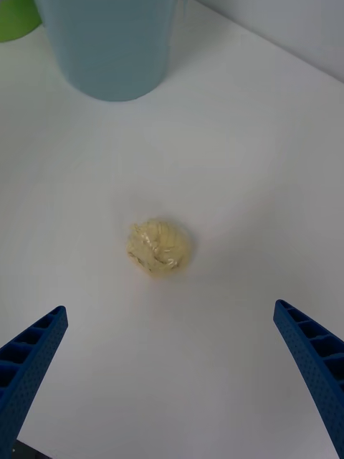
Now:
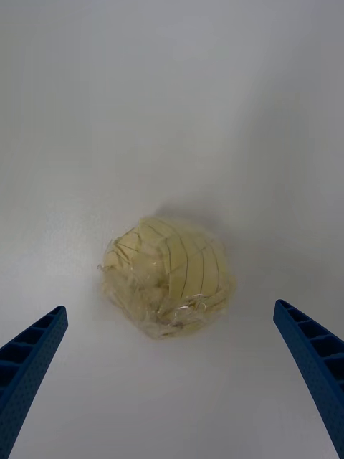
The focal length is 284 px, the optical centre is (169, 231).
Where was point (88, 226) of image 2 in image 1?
[117, 225]
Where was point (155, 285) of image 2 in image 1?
[154, 240]
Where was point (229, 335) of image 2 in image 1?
[190, 289]
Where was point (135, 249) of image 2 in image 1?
[145, 226]
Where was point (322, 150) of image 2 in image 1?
[239, 194]
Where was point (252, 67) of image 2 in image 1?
[204, 154]
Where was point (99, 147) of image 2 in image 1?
[126, 186]
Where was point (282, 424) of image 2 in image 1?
[221, 345]
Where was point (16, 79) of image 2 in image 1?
[88, 151]
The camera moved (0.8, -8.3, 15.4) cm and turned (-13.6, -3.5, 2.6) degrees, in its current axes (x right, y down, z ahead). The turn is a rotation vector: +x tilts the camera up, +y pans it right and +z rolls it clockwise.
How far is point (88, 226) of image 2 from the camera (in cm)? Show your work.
Same point in image 1: (117, 225)
Lens distortion: small
Without the rotation = (117, 225) rotated by (13.6, 3.5, -2.6) degrees = (132, 158)
Parallax in y = 158 - 226 = -68 px
Pixels from centre = 158 - 231 = -73 px
Depth = (focal length * move down - pixels from centre * move ahead) / parallax = (284 * (-8.3) - (-73) * 15.4) / (-68) = (-2357.2 - (-1124.2)) / (-68) = -1233 / (-68) = 18.1 cm
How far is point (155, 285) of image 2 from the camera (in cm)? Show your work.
Same point in image 1: (154, 240)
Lens distortion: small
Without the rotation = (154, 240) rotated by (13.6, 3.5, -2.6) degrees = (170, 172)
Parallax in y = 172 - 285 = -113 px
Pixels from centre = 172 - 231 = -59 px
Depth = (focal length * move down - pixels from centre * move ahead) / parallax = (284 * (-8.3) - (-59) * 15.4) / (-113) = (-2357.2 - (-908.6)) / (-113) = -1448.6 / (-113) = 12.8 cm
